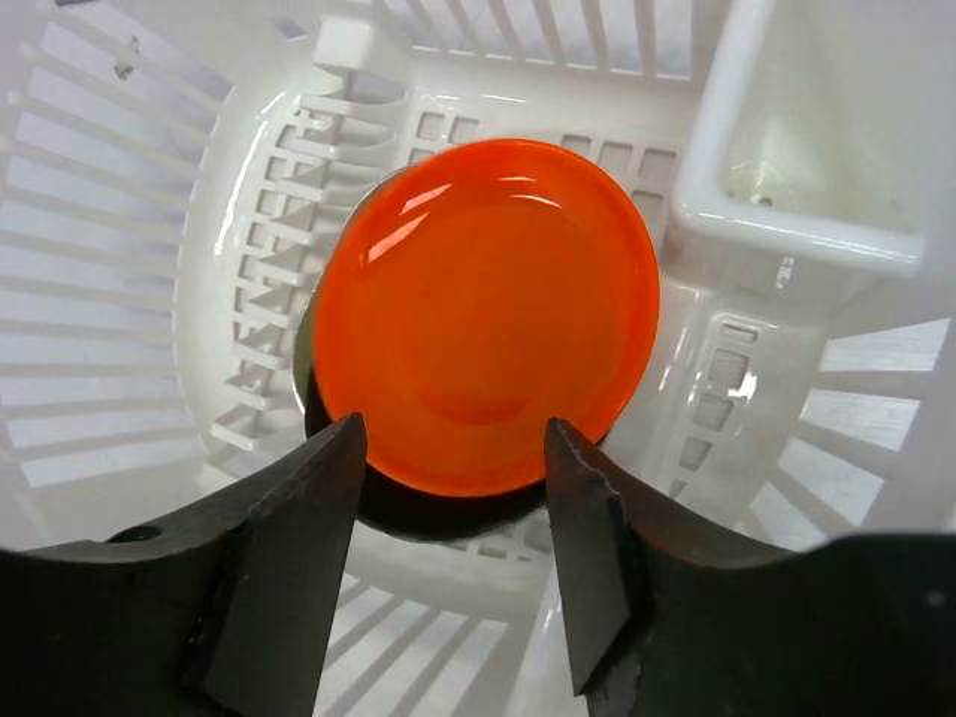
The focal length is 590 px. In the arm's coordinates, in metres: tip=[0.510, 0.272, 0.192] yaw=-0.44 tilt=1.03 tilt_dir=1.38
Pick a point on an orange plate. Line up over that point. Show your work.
Orange plate: pixel (489, 292)
Spot straight below the gripper: (544, 430)
Error right in the image ≈ -0.023 m
Error up in the image ≈ 0.056 m
Image right, in the arm's axes = (cos(yaw), sin(yaw)) = (cos(-0.44), sin(-0.44)) = (0.905, -0.426)
Image up, in the arm's axes = (-sin(yaw), cos(yaw)) = (0.426, 0.905)
Move = error right * image right + error up * image up = -0.023 * (0.905, -0.426) + 0.056 * (0.426, 0.905) = (0.003, 0.060) m
New position = tip + move = (0.510, 0.272) + (0.003, 0.060) = (0.513, 0.332) m
Distance to move = sqrt(0.003^2 + 0.060^2) = 0.060 m
Lined up to begin with (within 0.02 m)? 0.060 >= 0.02, so no
